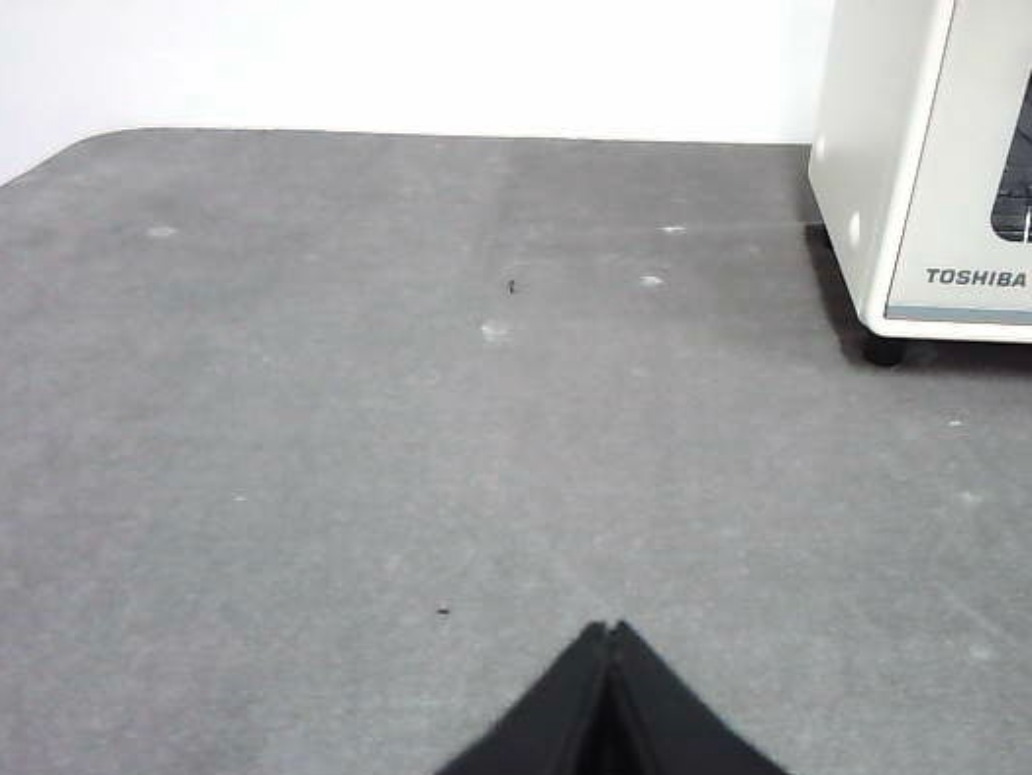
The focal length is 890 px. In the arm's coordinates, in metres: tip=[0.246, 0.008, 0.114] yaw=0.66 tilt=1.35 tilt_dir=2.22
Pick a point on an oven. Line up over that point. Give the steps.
Oven: at (1023, 167)
Spot straight below the gripper: below the image
Gap right in the image ≈ 0.157 m
Gap up in the image ≈ 0.261 m
Image right, in the arm's axes = (cos(yaw), sin(yaw)) = (cos(0.66), sin(0.66)) = (0.790, 0.613)
Image up, in the arm's axes = (-sin(yaw), cos(yaw)) = (-0.613, 0.790)
Move = gap right × image right + gap up × image up = 0.157 × (0.790, 0.613) + 0.261 × (-0.613, 0.790) = (-0.036, 0.302) m
Target = tip + move = (0.246, 0.008) + (-0.036, 0.302) = (0.210, 0.310) m
Length of the move = √((-0.036)² + 0.302²) = 0.304 m
Lined up already (within 0.02 m)? 0.304 ≥ 0.02, so no
